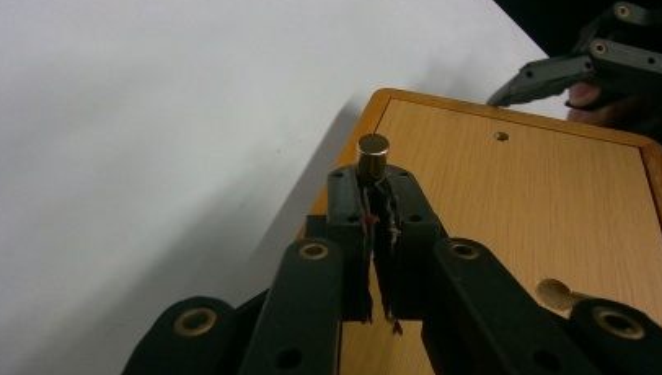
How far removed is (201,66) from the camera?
14.4 centimetres

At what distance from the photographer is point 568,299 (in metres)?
0.094

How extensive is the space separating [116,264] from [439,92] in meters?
0.210

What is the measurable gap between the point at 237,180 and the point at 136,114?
0.040 m

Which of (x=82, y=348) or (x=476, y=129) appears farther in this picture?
(x=476, y=129)

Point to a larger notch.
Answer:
[556,292]

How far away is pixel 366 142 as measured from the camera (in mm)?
80

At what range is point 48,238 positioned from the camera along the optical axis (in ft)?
0.307

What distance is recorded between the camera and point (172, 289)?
0.104 m

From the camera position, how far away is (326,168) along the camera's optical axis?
0.510 feet

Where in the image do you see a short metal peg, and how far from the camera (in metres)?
(374, 154), 0.078 metres

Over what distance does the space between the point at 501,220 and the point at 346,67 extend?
12.3 centimetres

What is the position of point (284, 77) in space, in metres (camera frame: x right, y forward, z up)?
(-0.022, 0.167, 0.052)

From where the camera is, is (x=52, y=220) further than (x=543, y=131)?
No

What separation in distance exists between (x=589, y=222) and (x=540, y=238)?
0.72 inches

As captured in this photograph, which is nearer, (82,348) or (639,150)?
(82,348)

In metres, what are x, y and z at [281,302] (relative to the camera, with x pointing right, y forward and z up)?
(-0.007, 0.052, -0.017)

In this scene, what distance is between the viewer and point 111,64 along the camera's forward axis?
124 mm

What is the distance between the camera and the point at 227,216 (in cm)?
12.2
